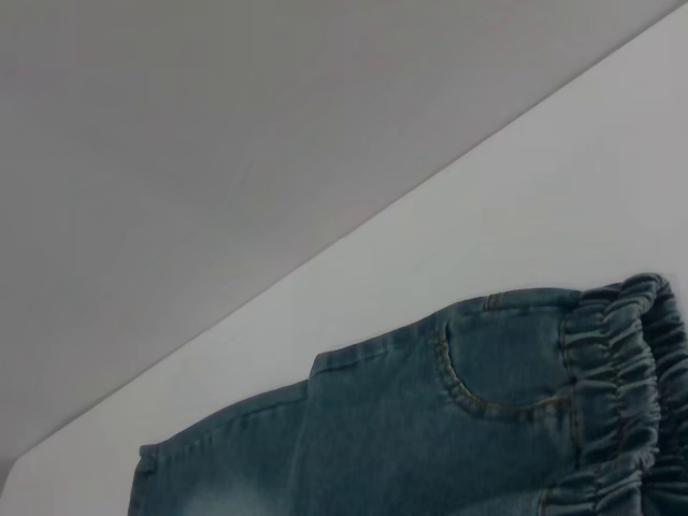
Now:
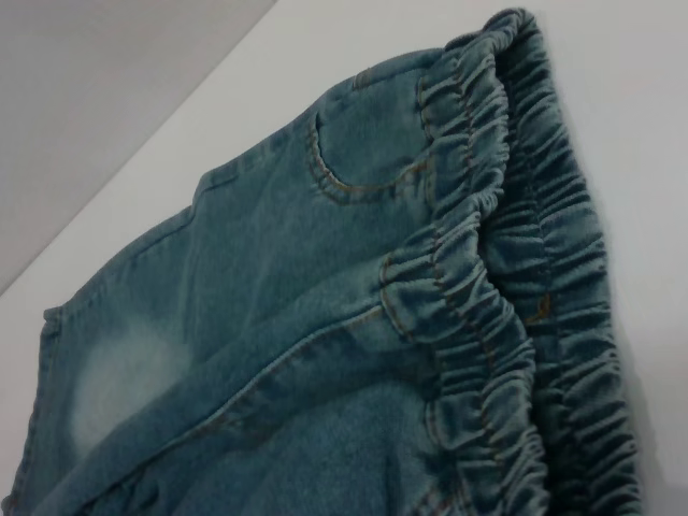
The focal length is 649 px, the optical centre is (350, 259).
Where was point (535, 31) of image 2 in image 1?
[670, 295]
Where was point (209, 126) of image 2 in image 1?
[320, 302]
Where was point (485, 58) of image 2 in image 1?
[634, 323]
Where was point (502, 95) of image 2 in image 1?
[650, 356]
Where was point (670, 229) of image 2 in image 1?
out of view
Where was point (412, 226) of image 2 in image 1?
[555, 457]
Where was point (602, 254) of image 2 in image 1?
out of view
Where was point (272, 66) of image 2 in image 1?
[389, 260]
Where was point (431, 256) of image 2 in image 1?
[593, 505]
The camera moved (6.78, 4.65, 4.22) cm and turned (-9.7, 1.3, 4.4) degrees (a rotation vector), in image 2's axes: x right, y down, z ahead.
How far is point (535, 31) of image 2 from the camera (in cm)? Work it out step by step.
Match in image 1: (670, 295)
Lens distortion: small
Corrected for the turn = (670, 295) rotated by (9.7, -1.3, -4.4) degrees = (652, 161)
Parallax in y = 161 - 31 = 130 px
Pixels from centre = 161 - 259 = -98 px
Depth = (focal length * move down - pixels from centre * move ahead) / parallax = (649 * 4.65 - (-98) * 4.22) / 130 = (3017.85 - (-413.56)) / 130 = 3431.41 / 130 = 26.4 cm
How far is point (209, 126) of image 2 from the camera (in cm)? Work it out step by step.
Match in image 1: (320, 302)
Lens distortion: small
Corrected for the turn = (320, 302) rotated by (9.7, -1.3, -4.4) degrees = (304, 195)
Parallax in x = 304 - 209 = 95 px
Pixels from centre = 304 - 350 = -46 px
Depth = (focal length * move right - pixels from centre * move ahead) / parallax = (649 * 6.78 - (-46) * 4.22) / 95 = (4400.22 - (-194.12)) / 95 = 4594.34 / 95 = 48.4 cm
